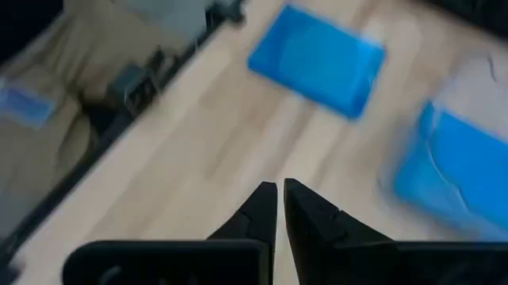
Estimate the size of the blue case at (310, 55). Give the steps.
Actual size ≈ 16.7 cm
Endpoints: (266, 34), (371, 85)
Apparent size = √((371 − 266)² + (85 − 34)²) = 117 px
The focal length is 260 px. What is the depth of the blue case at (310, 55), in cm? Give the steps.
Distance = focal length × actual size / apparent size = 260 × 16.7 / 117 = 37.1 cm
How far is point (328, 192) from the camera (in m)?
0.31
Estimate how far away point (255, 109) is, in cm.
34.1
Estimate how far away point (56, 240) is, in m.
0.26
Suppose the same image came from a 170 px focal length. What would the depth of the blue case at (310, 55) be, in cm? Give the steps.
Distance = focal length × actual size / apparent size = 170 × 16.7 / 117 = 24.3 cm
